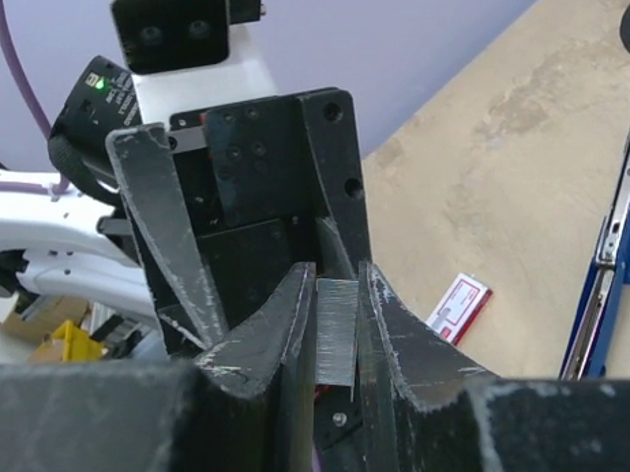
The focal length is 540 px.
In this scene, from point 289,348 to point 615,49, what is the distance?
60.9 centimetres

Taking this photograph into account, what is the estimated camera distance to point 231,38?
22.1 centimetres

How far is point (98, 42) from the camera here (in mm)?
620

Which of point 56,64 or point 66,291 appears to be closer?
point 66,291

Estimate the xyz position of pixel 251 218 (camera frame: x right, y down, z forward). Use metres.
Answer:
(-0.026, -0.007, 0.228)

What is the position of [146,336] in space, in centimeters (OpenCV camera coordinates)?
(-28.2, 16.8, 92.4)

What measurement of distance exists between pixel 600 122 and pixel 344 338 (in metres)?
0.477

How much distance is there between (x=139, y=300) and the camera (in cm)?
49.8

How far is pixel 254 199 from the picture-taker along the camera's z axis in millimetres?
226

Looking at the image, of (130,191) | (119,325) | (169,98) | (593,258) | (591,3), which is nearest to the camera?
(130,191)

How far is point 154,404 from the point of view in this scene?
1.34 inches

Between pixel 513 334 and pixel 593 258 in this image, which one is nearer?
pixel 593 258

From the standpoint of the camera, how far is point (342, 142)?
21.3cm

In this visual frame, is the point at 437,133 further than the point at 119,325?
No

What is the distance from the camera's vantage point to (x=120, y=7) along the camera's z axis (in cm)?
18.4

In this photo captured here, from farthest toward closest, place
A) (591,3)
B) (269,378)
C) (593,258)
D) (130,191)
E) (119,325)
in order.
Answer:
(119,325)
(591,3)
(593,258)
(130,191)
(269,378)

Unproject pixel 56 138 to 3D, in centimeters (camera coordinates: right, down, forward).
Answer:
(-13.0, -4.9, 27.3)

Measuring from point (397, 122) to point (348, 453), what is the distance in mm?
461

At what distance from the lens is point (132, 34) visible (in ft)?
0.642

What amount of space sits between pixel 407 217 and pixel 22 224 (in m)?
0.405

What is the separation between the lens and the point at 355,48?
0.697 meters

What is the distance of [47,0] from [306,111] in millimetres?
517

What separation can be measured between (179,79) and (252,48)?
3.4cm
